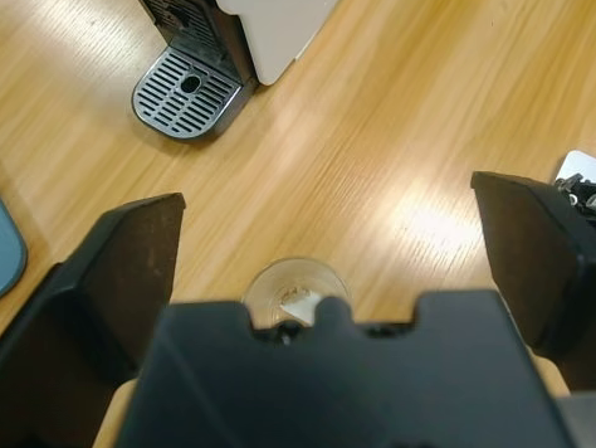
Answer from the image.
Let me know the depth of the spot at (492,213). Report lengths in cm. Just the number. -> 10.7
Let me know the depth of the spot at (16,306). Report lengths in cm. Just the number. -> 33.0
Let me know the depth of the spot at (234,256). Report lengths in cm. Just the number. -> 33.0
